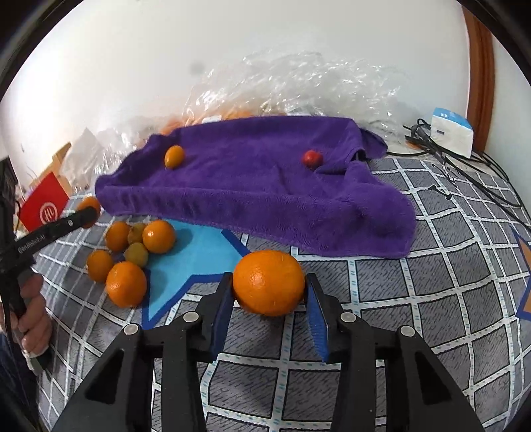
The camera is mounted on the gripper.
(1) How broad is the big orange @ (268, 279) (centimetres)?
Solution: around 3.7cm
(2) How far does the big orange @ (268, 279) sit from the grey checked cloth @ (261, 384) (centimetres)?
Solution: around 6.4cm
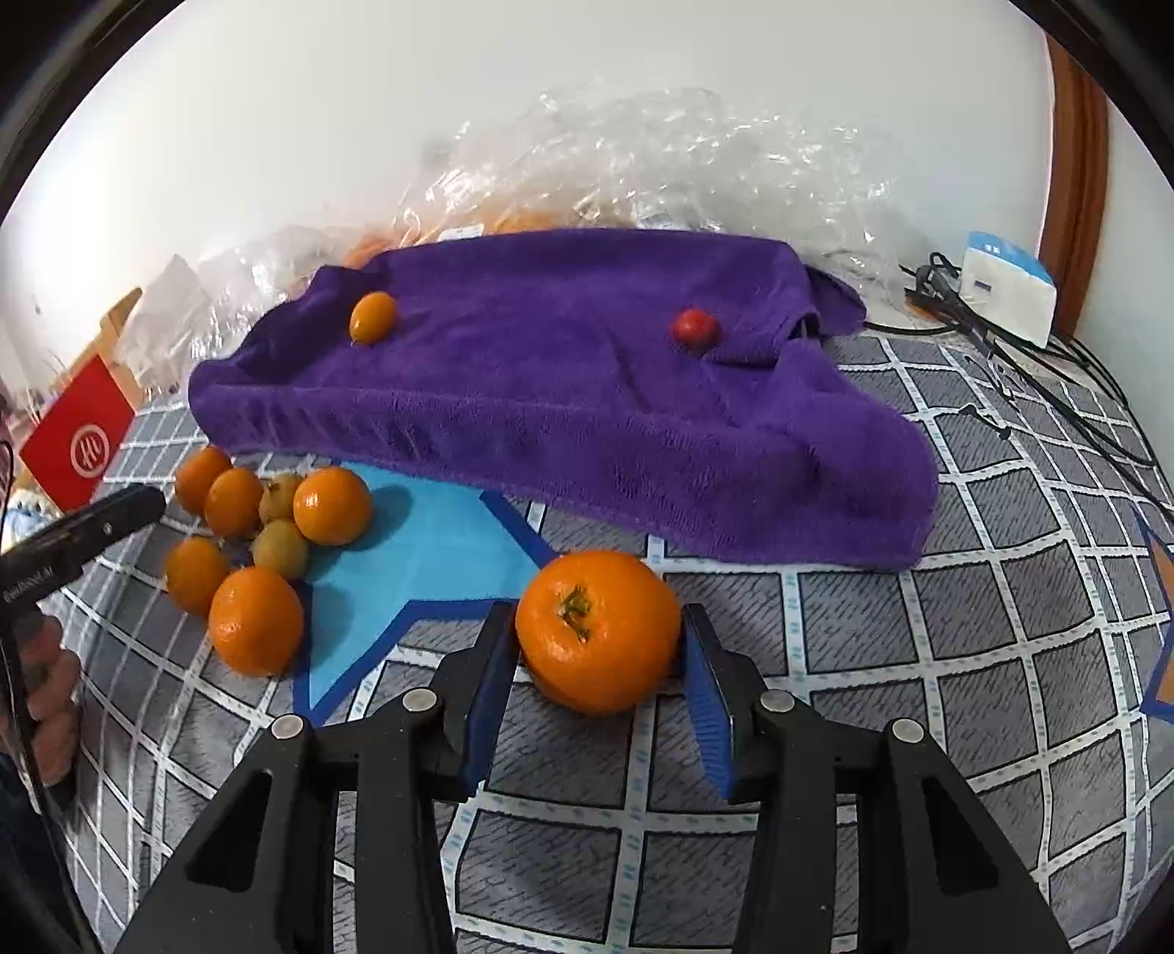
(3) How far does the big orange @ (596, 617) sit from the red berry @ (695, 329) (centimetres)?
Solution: around 14.8cm
